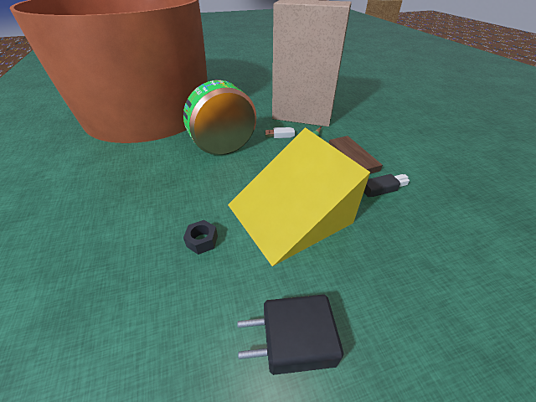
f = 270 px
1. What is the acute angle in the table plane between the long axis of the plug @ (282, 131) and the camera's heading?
86 deg
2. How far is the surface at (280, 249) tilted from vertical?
56 deg
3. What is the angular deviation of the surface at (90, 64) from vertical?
2 deg
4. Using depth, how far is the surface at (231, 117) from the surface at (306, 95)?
13 cm
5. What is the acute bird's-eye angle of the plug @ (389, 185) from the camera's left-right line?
19 deg
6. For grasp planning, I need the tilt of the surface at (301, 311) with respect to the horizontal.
0 deg
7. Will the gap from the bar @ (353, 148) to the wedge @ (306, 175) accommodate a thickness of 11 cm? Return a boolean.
false
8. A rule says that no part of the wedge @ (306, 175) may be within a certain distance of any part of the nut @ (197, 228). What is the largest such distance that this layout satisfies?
3 cm
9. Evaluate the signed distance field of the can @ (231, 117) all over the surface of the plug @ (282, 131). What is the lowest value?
3 cm
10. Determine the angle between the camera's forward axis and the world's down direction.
46 deg
